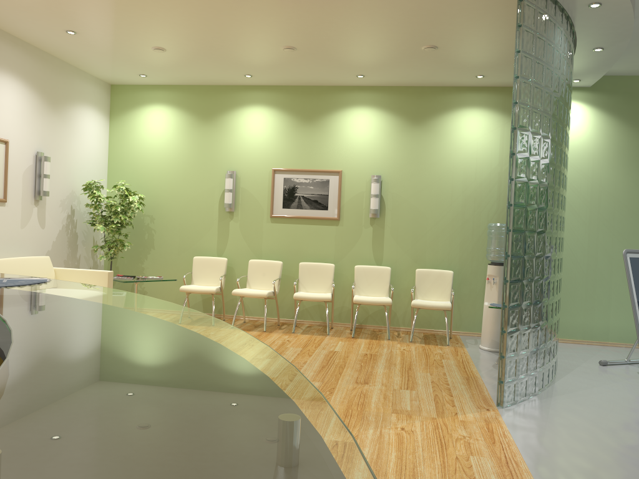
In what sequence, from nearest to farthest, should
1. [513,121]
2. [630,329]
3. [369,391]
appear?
[513,121]
[369,391]
[630,329]

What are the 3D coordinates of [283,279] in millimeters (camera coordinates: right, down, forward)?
(-509, 571, 7846)

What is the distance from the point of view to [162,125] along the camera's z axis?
8.10 metres

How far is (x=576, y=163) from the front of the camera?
722 centimetres

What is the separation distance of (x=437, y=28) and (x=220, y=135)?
369 centimetres

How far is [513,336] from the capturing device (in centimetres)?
441

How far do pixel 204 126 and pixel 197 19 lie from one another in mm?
2665

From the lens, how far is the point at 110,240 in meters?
7.56

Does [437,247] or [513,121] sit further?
[437,247]

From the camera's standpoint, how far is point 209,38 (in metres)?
6.00

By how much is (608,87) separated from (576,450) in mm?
5330

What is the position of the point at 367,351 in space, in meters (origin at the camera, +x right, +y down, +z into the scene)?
(0.54, 1.25, 6.20)

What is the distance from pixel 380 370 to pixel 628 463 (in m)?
2.39

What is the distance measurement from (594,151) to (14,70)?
7110mm

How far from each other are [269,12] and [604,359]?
5258 mm

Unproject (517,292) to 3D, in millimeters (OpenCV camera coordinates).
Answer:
(1576, 426, 4415)

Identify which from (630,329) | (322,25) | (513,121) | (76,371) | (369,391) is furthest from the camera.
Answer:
(630,329)

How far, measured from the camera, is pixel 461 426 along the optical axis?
3.89 meters

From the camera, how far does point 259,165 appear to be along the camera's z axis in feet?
25.9

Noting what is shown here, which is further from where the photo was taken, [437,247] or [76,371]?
[437,247]

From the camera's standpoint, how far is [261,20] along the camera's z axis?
17.7ft

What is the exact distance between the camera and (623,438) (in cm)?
381
